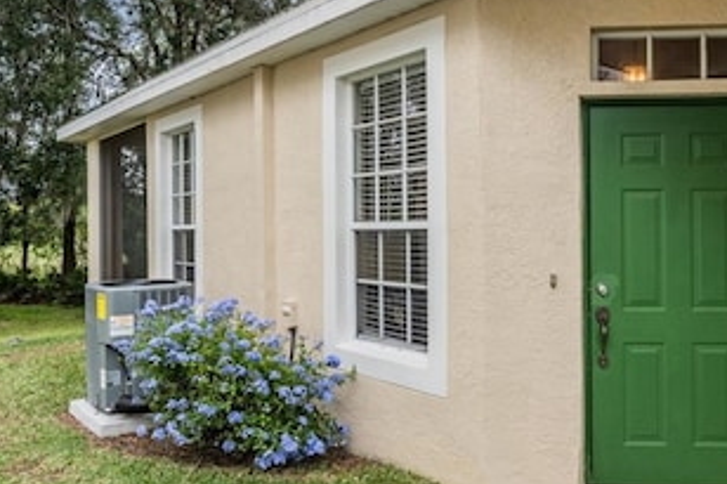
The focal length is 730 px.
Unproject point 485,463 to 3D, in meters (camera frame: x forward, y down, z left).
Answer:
(3.77, 1.15, -0.64)

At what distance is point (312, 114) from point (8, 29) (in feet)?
30.3

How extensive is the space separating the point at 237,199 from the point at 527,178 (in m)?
2.86

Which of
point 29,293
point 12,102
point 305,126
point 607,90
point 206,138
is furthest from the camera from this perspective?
point 29,293

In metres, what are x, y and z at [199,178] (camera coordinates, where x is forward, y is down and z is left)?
(6.60, -0.56, 1.43)

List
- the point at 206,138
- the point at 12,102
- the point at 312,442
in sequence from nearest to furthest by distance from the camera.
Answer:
the point at 312,442 → the point at 206,138 → the point at 12,102

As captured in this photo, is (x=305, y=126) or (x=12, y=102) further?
(x=12, y=102)

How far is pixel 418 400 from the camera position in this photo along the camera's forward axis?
165 inches

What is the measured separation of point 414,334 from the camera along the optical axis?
4.45 meters

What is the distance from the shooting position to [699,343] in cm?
367

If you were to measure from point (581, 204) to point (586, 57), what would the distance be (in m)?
0.75

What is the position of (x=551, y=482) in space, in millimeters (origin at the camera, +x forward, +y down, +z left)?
(3712, 1240, -974)

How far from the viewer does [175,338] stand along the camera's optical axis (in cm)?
467

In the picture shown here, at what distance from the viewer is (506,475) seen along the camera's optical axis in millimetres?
3740

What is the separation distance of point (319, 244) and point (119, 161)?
17.3 feet

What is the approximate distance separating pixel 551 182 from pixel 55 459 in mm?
3412

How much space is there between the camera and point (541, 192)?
3.72 meters

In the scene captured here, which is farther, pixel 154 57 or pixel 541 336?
pixel 154 57

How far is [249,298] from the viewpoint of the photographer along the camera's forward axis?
226 inches

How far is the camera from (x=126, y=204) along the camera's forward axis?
9228 millimetres

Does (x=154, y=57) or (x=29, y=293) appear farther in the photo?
(x=29, y=293)

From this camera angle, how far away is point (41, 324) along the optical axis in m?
13.3

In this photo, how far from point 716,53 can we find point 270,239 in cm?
322
